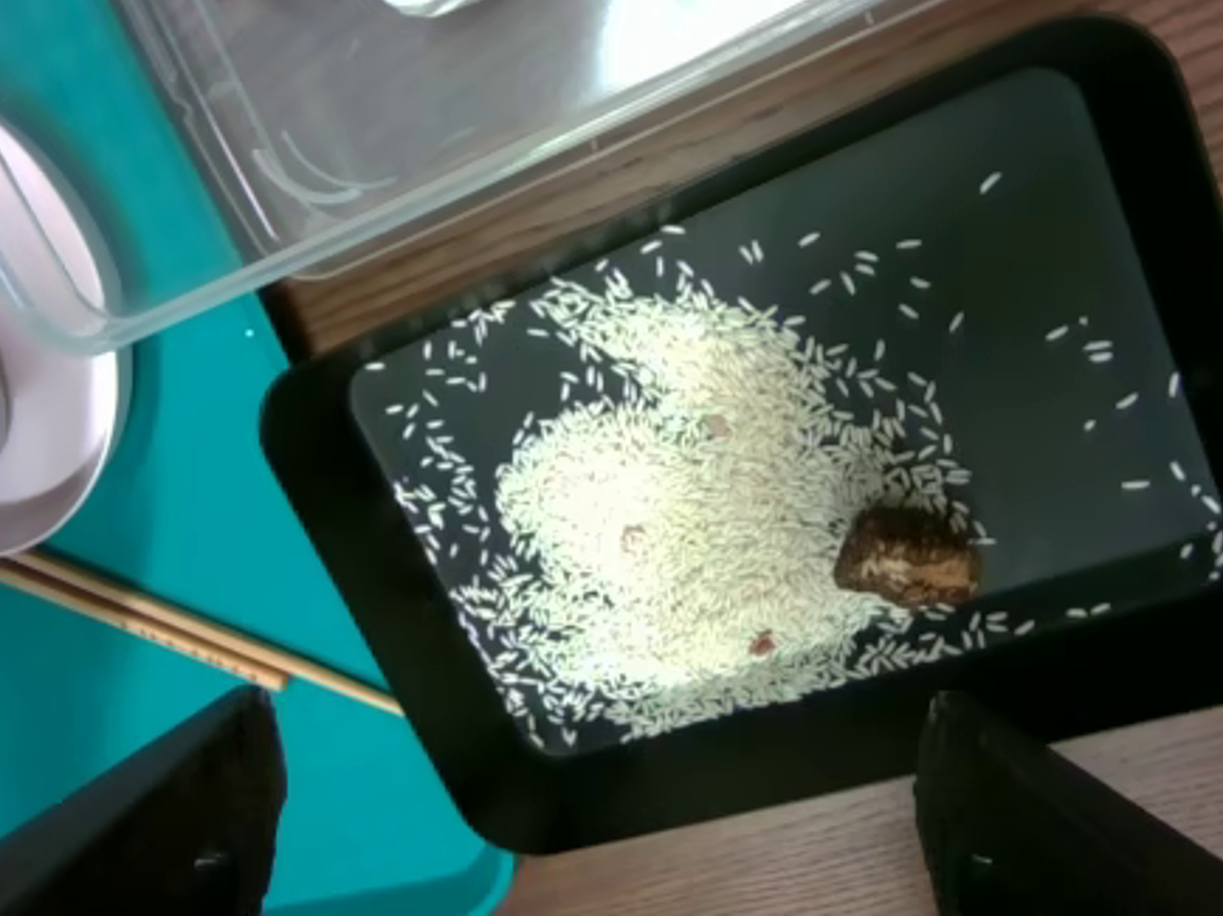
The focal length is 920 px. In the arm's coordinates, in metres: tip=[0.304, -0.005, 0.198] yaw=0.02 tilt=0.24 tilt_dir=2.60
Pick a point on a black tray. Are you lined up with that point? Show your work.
Black tray: pixel (1058, 111)
Going straight down, the gripper lands at: (732, 328)
Gap right in the image ≈ 0.085 m
Gap up in the image ≈ 0.065 m
Image right, in the arm's axes = (cos(yaw), sin(yaw)) = (cos(0.02), sin(0.02)) = (1.000, 0.020)
Image up, in the arm's axes = (-sin(yaw), cos(yaw)) = (-0.020, 1.000)
Move = gap right · image right + gap up · image up = 0.085 · (1.000, 0.020) + 0.065 · (-0.020, 1.000) = (0.084, 0.067) m
Target = tip + move = (0.304, -0.005) + (0.084, 0.067) = (0.388, 0.062) m
Distance to move = √(0.084² + 0.067²) = 0.107 m
Lined up (within 0.02 m)? 0.107 ≥ 0.02, so no
